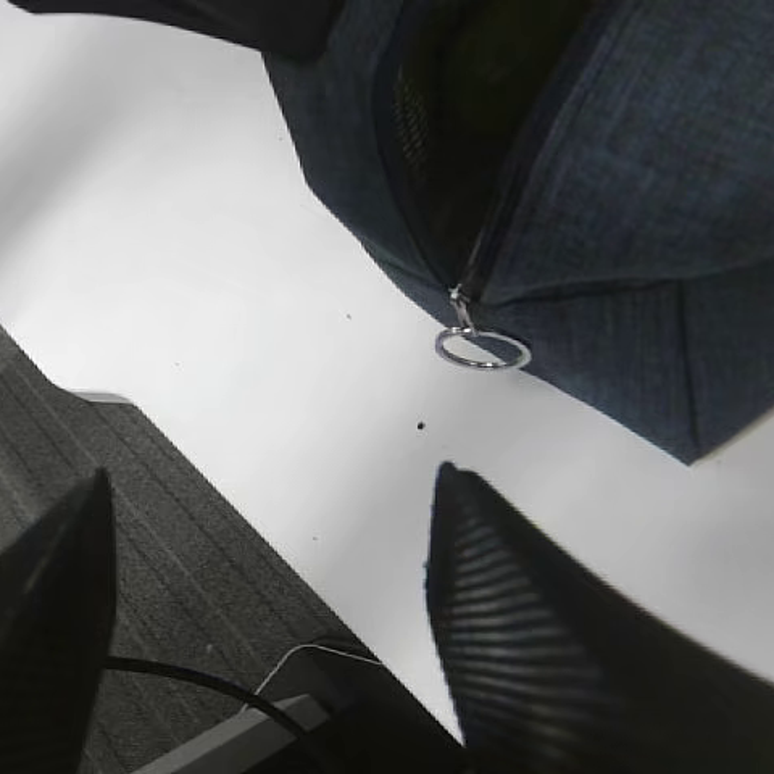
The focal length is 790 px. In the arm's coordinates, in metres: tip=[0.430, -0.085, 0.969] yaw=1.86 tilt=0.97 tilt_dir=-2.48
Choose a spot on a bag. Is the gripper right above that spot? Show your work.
Bag: pixel (561, 170)
Spot straight below the gripper: (518, 640)
Offset right in the image ≈ 0.050 m
Offset up in the image ≈ 0.074 m
Image right, in the arm's axes = (cos(yaw), sin(yaw)) = (cos(1.86), sin(1.86)) = (-0.285, 0.958)
Image up, in the arm's axes = (-sin(yaw), cos(yaw)) = (-0.958, -0.285)
Move = offset right × image right + offset up × image up = 0.050 × (-0.285, 0.958) + 0.074 × (-0.958, -0.285) = (-0.085, 0.027) m
New position = tip + move = (0.430, -0.085) + (-0.085, 0.027) = (0.345, -0.058) m
Length of the move = √((-0.085)² + 0.027²) = 0.089 m
Lined up (within 0.02 m)? 0.089 ≥ 0.02, so no
